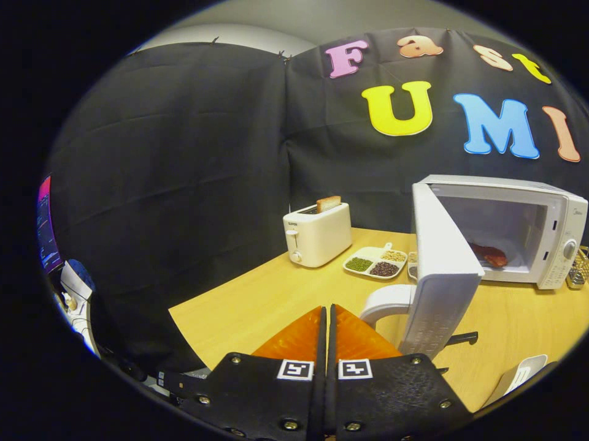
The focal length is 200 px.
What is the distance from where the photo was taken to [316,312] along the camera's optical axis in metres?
0.128

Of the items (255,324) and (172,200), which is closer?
(255,324)

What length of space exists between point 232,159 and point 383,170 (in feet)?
2.131

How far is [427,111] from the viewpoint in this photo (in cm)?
55.4

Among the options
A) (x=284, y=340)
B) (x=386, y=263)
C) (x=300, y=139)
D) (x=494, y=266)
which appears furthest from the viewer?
(x=300, y=139)

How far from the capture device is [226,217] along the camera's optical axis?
0.844 meters

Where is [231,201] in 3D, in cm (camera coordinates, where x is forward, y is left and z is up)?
(85.4, 27.9, 9.7)

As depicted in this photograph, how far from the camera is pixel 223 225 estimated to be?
0.840m

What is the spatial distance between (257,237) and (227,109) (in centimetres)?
71.4

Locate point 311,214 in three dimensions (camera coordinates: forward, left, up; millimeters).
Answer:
(526, -44, 18)

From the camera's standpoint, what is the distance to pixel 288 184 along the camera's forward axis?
104.4 cm

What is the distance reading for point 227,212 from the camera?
0.847 m

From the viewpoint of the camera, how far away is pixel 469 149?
491 mm

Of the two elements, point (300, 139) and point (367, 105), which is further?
point (300, 139)

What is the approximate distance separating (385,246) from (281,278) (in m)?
0.337

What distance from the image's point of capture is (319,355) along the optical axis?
0.250ft

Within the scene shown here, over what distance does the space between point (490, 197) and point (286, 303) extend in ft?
1.566

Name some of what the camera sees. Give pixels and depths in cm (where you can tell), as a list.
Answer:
- white microwave (548,244)
- white toaster (318,233): 51.5 cm
- wooden table (264,294): 45.4 cm
